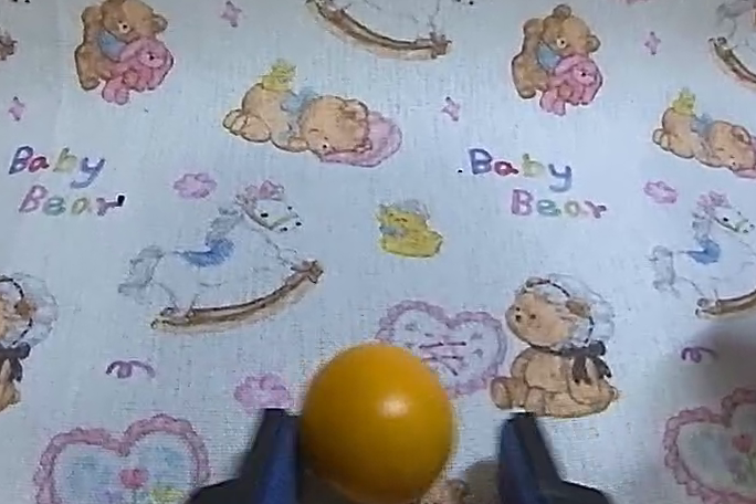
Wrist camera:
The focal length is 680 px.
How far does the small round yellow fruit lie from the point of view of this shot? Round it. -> 11 cm.
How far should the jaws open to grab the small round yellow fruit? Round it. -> 3 cm.
